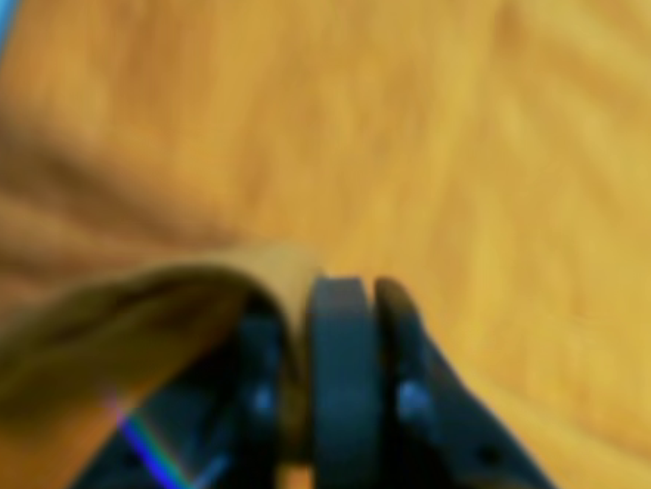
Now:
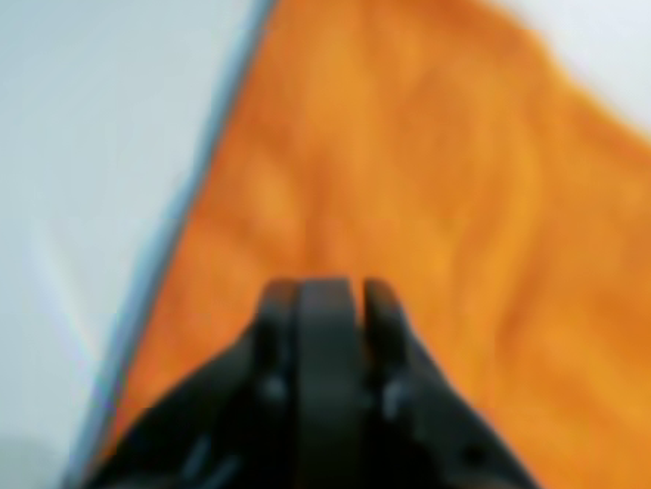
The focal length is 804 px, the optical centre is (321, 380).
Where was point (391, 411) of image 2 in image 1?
on the gripper
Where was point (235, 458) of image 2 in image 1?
on the gripper
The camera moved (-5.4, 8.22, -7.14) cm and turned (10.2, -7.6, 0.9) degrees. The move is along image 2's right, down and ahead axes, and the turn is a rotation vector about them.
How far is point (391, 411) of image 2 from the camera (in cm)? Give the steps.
Same point in image 1: it moves with the camera, so can't triangulate
Depth: about 9.4 cm
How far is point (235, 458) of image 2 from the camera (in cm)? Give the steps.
Same point in image 1: it moves with the camera, so can't triangulate
Depth: about 9.0 cm
